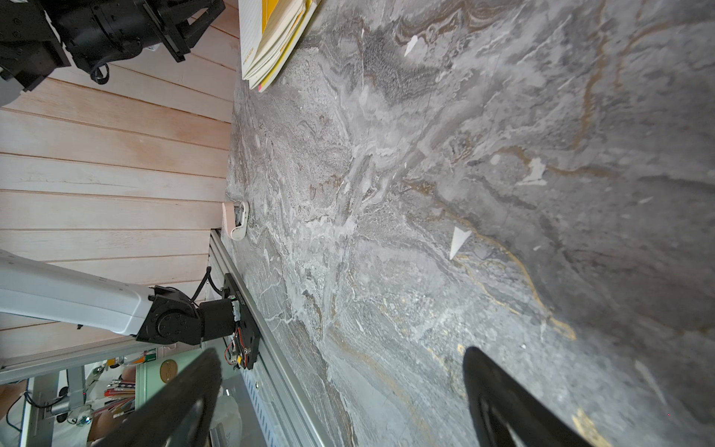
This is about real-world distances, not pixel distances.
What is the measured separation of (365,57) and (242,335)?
422mm

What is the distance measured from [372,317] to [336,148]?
0.498ft

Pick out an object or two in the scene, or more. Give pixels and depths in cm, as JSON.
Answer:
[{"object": "notebook", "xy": [270, 35], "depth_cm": 30.4}]

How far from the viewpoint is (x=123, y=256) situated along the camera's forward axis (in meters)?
0.599

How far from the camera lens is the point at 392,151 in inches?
7.56

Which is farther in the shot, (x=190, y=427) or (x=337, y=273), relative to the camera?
(x=337, y=273)

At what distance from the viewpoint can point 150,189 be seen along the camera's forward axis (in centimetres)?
58.8

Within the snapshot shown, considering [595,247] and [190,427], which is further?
[595,247]

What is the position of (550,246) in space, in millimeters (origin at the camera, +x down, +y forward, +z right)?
(11, 116, 96)

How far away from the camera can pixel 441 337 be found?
0.157 meters

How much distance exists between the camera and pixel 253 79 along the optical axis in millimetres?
356

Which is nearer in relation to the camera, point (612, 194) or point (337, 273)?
point (612, 194)

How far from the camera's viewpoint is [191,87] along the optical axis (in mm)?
571

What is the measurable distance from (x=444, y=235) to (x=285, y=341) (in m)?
0.261

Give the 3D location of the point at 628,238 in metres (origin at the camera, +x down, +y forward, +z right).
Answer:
(0.007, 0.097, 0.111)

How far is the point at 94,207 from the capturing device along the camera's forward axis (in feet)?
1.779

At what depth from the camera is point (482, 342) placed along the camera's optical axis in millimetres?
138

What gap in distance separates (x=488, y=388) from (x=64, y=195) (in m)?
0.760
